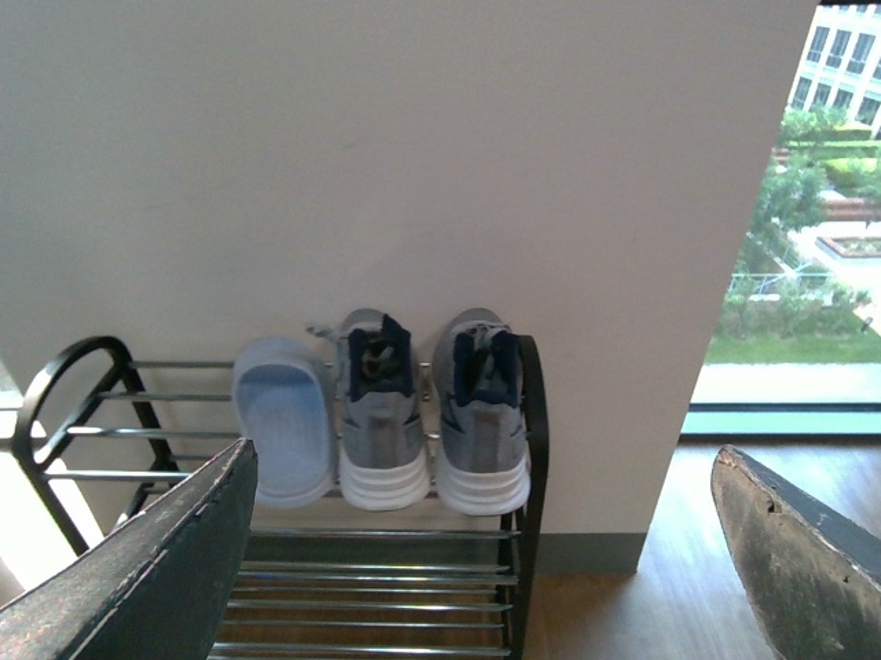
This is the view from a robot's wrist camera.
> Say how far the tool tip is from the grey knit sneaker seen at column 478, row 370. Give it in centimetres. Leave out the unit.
39.8
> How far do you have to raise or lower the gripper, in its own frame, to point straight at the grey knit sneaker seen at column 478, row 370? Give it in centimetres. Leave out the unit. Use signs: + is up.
-20.6
